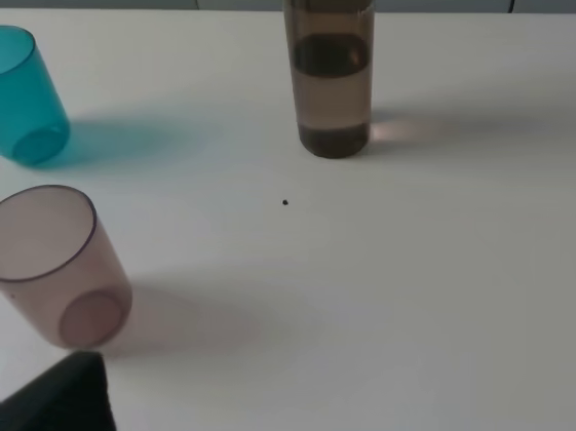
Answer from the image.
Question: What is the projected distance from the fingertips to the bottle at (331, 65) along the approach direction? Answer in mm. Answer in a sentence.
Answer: For the fingertips to be even with the bottle at (331, 65), the arm must advance 348 mm.

